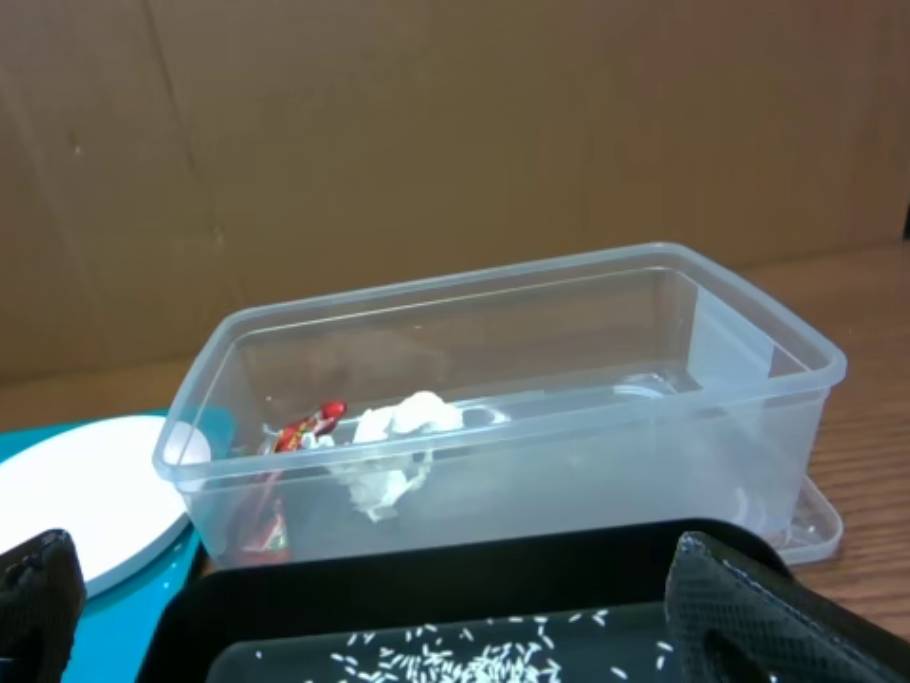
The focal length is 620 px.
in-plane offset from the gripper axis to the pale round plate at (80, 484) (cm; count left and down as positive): [21.6, 21.3]
